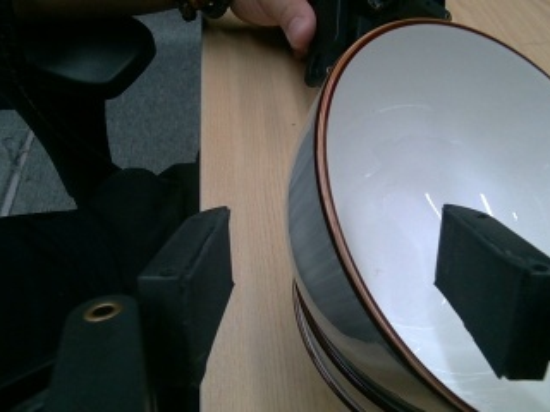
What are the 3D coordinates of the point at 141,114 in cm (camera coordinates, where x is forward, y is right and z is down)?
(116.4, -40.0, -27.9)

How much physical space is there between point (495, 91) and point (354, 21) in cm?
12.0

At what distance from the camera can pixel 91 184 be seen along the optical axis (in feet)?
1.367

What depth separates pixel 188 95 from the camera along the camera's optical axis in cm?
120.2

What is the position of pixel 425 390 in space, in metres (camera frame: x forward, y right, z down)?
(0.070, 0.029, 0.036)

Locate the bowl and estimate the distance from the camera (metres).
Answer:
(473, 129), 0.136 metres

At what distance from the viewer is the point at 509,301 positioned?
65 millimetres

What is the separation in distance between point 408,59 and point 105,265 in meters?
0.230

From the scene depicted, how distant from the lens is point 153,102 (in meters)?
1.191

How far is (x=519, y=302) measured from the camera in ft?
0.206

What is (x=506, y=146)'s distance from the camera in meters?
0.135

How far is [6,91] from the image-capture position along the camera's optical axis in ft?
1.116

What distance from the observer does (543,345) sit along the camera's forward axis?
0.211 ft

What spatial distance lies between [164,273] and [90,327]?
1.4cm

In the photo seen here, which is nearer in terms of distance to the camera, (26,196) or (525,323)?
(525,323)

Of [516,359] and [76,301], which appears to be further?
[76,301]

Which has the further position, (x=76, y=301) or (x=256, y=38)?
(x=256, y=38)

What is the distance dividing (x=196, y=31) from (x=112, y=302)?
1.496 m
